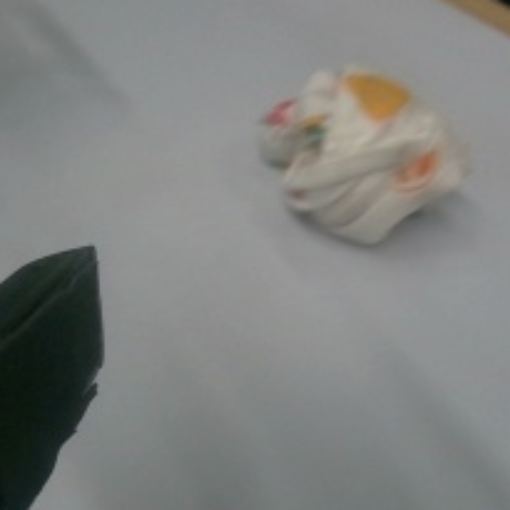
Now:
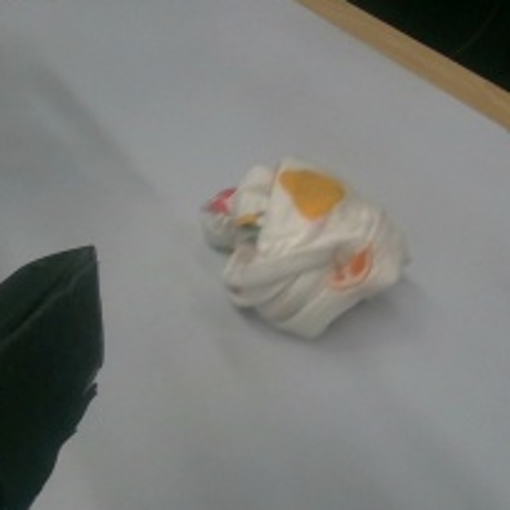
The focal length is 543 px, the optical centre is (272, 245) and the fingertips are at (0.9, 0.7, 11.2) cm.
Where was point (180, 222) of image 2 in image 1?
[232, 139]
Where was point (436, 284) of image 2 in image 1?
[494, 200]
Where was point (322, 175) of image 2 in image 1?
[386, 80]
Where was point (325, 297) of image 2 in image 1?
[389, 200]
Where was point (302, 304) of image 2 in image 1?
[364, 208]
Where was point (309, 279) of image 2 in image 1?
[374, 181]
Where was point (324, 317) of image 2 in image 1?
[386, 221]
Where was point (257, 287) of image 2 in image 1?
[322, 188]
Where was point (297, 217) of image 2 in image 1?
[363, 118]
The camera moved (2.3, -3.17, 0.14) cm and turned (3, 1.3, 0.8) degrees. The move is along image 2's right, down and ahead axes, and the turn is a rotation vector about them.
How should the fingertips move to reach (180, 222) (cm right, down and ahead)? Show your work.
In image 1: (232, 139)
Lens distortion: small
Without the rotation = (232, 139) rotated by (-3, -1.3, -0.8) degrees = (219, 169)
Parallax in y = 169 - 222 = -53 px
Pixels from centre = 169 - 245 = -76 px
Depth = (focal length × move down - pixels from centre × move ahead) / parallax = (543 × (-3.17) - (-76) × 0.14) / (-53) = (-1721.31 - (-10.64)) / (-53) = -1710.67 / (-53) = 32.3 cm
Right of the camera = (x - centre x) × depth / focal length = (180 - 272) × 32.3 / 543 = -5.5 cm
Down from the camera = (y - centre y) × depth / focal length = (222 - 245) × 32.3 / 543 = -1.4 cm
Offset = (right, down, depth) - fingertips = (-5.5, -1.4, 32.3) - (0.9, 0.7, 11.2) = (-6.4, -2.1, 21.1) cm
Would the fingertips close on that exact spot? no
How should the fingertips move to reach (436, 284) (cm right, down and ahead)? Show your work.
In image 1: (494, 200)
Lens distortion: small
Without the rotation = (494, 200) rotated by (-3, -1.3, -0.8) degrees = (479, 226)
Parallax in y = 226 - 284 = -58 px
Pixels from centre = 226 - 245 = -19 px
Depth = (focal length × move down - pixels from centre × move ahead) / parallax = (543 × (-3.17) - (-19) × 0.14) / (-58) = (-1721.31 - (-2.66)) / (-58) = -1718.65 / (-58) = 29.6 cm
Right of the camera = (x - centre x) × depth / focal length = (436 - 272) × 29.6 / 543 = 8.9 cm
Down from the camera = (y - centre y) × depth / focal length = (284 - 245) × 29.6 / 543 = 2.1 cm
Offset = (right, down, depth) - fingertips = (8.9, 2.1, 29.6) - (0.9, 0.7, 11.2) = (8.0, 1.4, 18.4) cm
Would the fingertips close on that exact spot? no
